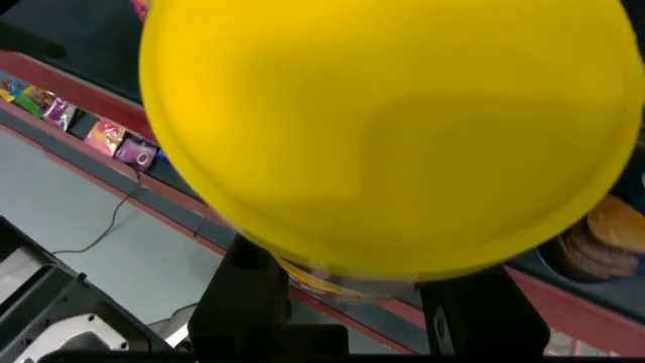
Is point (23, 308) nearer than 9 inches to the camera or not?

No.

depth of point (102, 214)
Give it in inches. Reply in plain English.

From the lens, point (102, 214) is about 52 inches away.

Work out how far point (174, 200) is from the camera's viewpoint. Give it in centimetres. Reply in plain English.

Seen from the camera, point (174, 200) lies at a depth of 84 centimetres.

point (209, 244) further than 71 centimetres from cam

Yes.

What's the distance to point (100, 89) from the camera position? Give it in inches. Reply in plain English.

The camera is separated from point (100, 89) by 16 inches.

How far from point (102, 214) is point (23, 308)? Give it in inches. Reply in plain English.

The real-world distance between point (23, 308) and point (102, 214) is approximately 40 inches.

